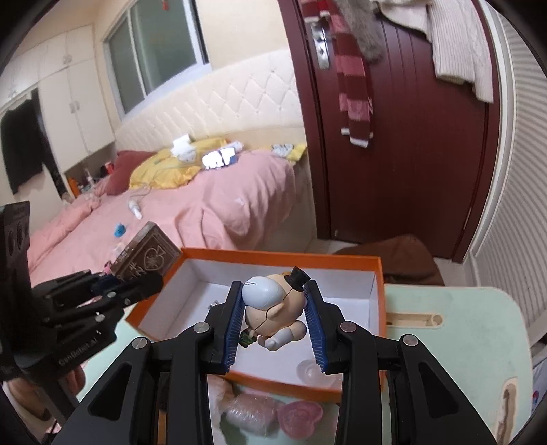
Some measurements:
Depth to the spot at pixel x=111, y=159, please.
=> 155.4cm
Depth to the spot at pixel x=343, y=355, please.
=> 6.5cm
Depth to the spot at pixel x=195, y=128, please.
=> 100.8cm
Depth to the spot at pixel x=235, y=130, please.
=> 91.5cm
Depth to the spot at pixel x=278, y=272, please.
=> 23.2cm
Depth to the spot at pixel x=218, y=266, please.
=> 25.6cm
